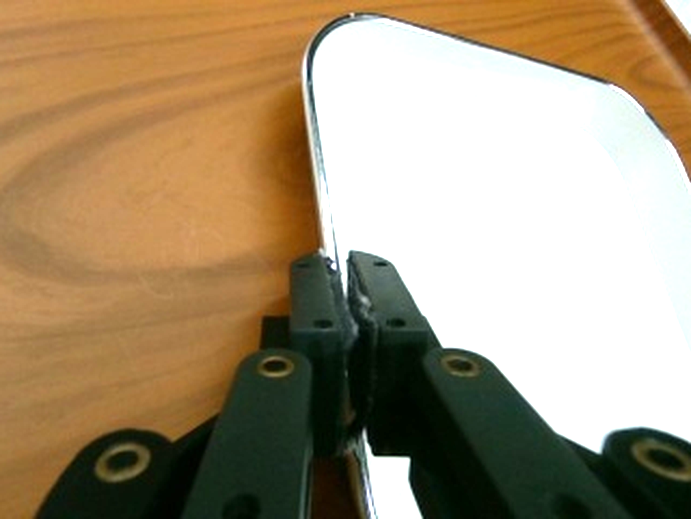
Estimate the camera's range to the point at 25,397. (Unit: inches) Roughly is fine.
3 inches.
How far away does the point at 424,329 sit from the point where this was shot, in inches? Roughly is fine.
3 inches.
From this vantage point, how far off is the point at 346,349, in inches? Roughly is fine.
3 inches.
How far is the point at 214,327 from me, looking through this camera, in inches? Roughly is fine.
4 inches.
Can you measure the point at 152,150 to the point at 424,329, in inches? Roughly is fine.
3 inches.
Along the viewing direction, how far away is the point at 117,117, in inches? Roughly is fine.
4 inches.
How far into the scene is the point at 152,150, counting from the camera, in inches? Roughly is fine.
4 inches.
